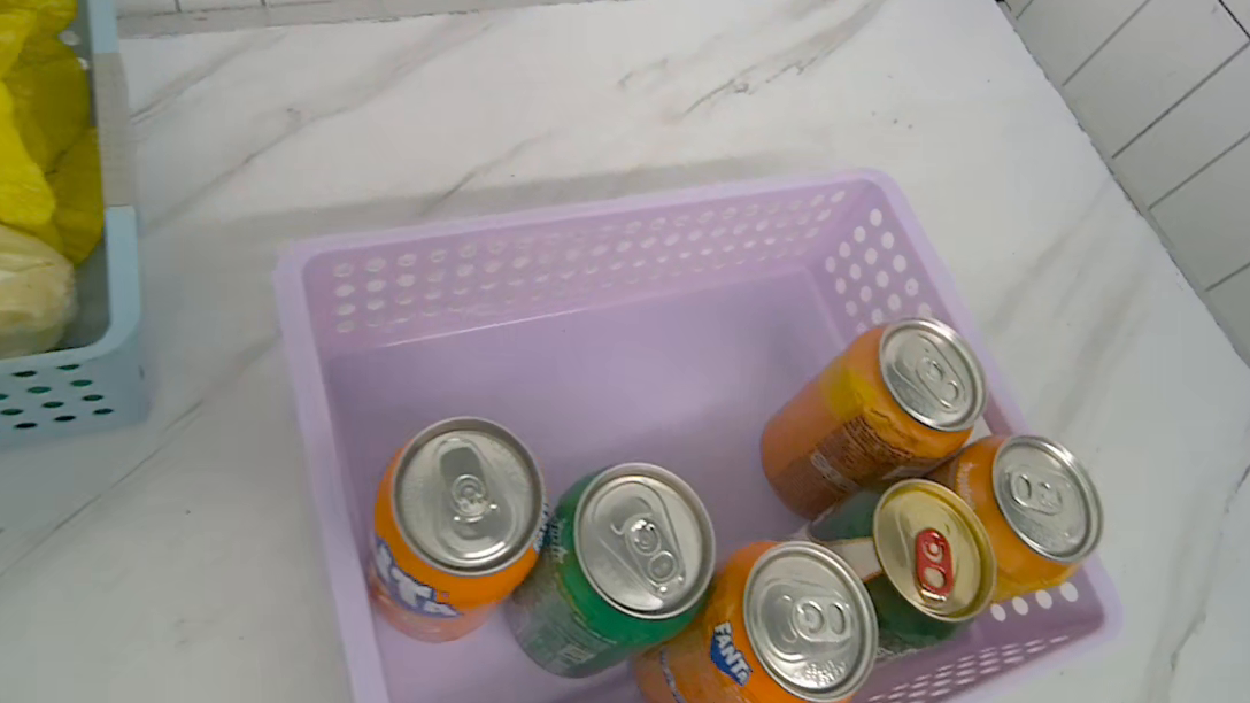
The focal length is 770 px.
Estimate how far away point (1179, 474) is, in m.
0.510
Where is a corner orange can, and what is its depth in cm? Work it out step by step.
Pixel: (457, 492)
Endpoints: (374, 523), (540, 536)
Size in the image = sqrt((540 - 374)^2 + (536 - 523)^2) = 167 px
Physical size ≈ 5.7 cm
Distance from the camera = focal length * physical size / size in the image = 770 * 5.7 / 167 = 26.3 cm
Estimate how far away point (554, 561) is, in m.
0.278
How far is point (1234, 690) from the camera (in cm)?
45.3
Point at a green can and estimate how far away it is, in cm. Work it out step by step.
Pixel: (610, 596)
Endpoints: (546, 538), (691, 615)
Size in the image = sqrt((691 - 546)^2 + (615 - 538)^2) = 164 px
Physical size ≈ 5.6 cm
Distance from the camera = focal length * physical size / size in the image = 770 * 5.6 / 164 = 26.3 cm
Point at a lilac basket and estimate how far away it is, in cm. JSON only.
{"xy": [633, 324], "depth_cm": 44.3}
